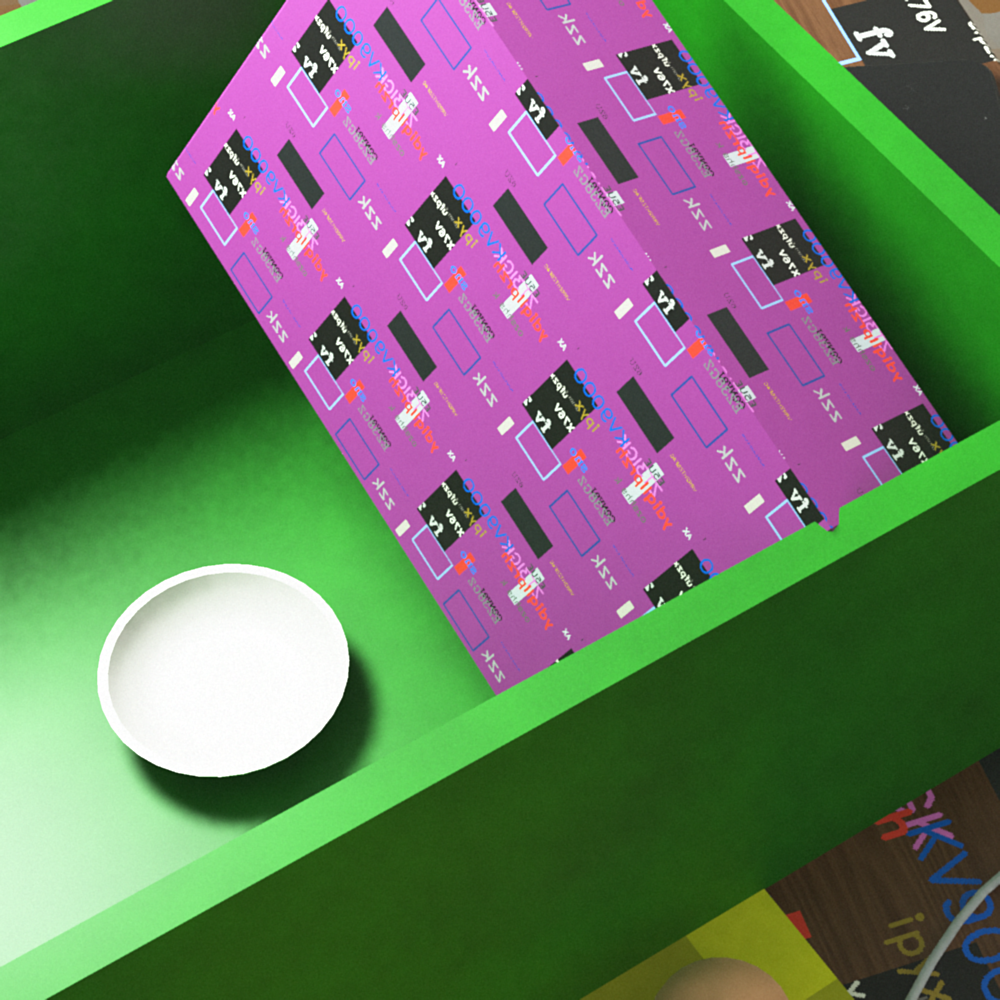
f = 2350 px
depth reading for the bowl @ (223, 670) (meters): 0.77
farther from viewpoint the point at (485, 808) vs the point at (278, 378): point at (278, 378)
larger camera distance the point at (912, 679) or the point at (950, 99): point at (950, 99)
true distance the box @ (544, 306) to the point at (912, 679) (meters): 0.15
